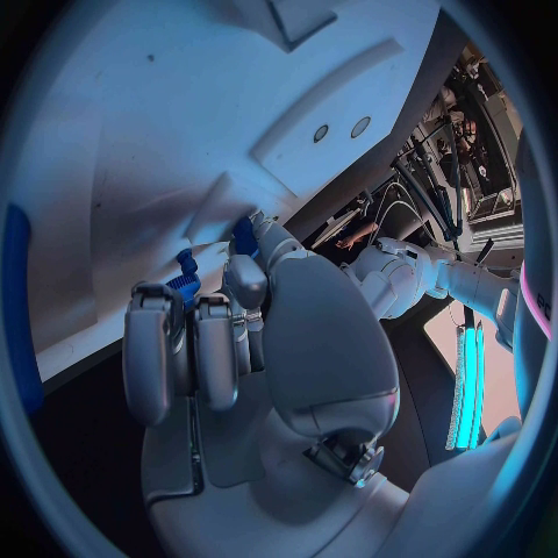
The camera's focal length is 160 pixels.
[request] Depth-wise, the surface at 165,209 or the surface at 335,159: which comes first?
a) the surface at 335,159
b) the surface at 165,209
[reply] b) the surface at 165,209
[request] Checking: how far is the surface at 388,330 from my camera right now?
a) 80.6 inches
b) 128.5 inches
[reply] a) 80.6 inches
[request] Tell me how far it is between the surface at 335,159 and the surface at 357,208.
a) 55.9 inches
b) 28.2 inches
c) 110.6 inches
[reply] a) 55.9 inches
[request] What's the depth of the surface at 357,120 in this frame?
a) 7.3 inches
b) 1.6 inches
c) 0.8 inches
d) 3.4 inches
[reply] d) 3.4 inches
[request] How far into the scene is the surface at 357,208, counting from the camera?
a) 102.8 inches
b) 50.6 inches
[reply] b) 50.6 inches
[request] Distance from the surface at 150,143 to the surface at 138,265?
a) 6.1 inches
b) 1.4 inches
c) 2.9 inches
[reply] c) 2.9 inches
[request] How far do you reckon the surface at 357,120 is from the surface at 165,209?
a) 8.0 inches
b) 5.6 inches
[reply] b) 5.6 inches
